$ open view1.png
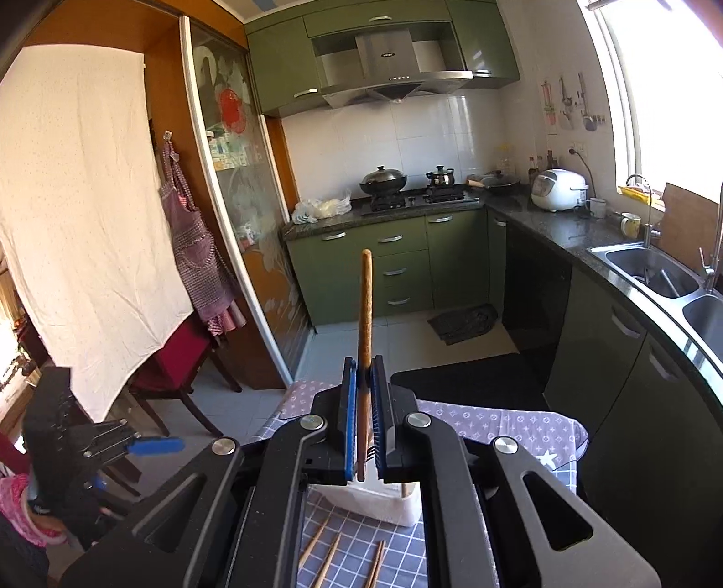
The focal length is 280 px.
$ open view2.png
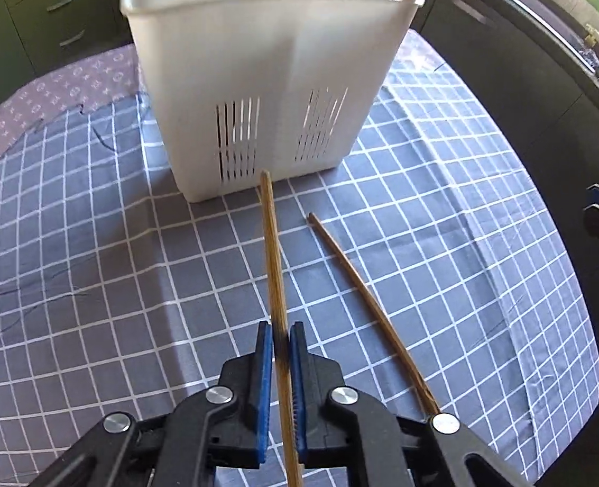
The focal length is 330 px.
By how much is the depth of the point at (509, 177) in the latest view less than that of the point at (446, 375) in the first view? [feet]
3.7 feet

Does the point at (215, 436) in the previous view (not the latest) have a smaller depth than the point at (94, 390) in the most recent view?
No

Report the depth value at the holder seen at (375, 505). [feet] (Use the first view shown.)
Approximately 0.9 feet

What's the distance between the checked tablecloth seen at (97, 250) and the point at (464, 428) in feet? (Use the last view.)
Approximately 0.8 feet

